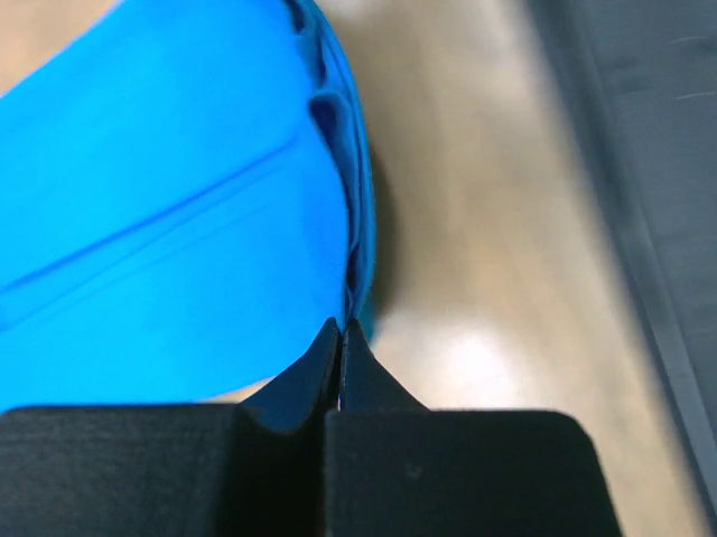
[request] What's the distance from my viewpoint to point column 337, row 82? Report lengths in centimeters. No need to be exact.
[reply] 18 cm.
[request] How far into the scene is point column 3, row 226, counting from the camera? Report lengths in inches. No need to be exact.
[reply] Estimated at 12 in.
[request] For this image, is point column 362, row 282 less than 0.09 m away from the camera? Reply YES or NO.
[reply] NO
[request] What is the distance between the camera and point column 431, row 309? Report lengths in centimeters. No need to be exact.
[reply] It's about 23 cm away.
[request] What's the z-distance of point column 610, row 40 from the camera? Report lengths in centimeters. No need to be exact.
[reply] Approximately 18 cm.
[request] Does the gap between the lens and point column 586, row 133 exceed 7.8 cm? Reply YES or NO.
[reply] YES
